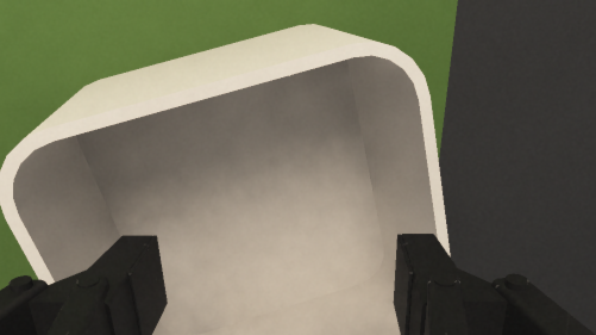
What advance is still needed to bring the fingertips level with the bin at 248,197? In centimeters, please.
9.4 cm
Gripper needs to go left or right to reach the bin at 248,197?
left
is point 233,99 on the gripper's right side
no
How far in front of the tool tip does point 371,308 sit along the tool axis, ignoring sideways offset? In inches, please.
3.3 in
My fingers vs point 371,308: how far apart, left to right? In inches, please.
right by 1.5 in
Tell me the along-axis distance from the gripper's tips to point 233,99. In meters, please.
0.093 m
